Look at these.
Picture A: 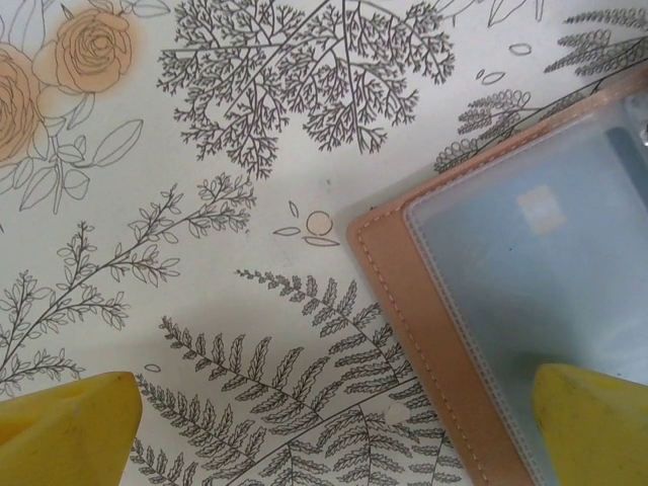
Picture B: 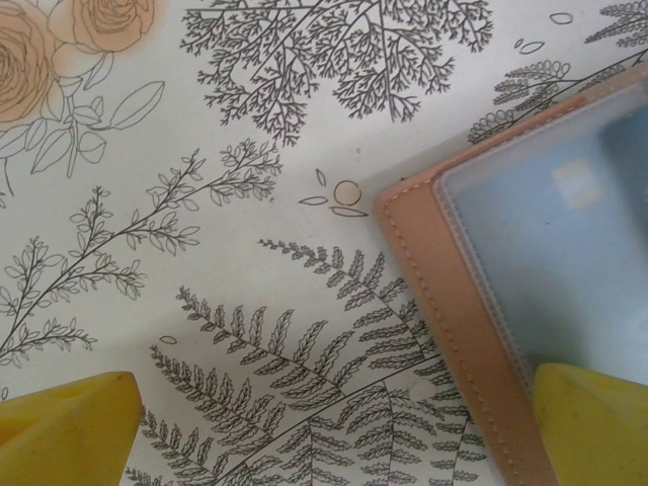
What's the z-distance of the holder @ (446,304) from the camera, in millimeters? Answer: 102
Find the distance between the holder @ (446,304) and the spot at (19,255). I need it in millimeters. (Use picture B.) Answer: 129
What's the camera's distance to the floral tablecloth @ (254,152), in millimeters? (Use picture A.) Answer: 116
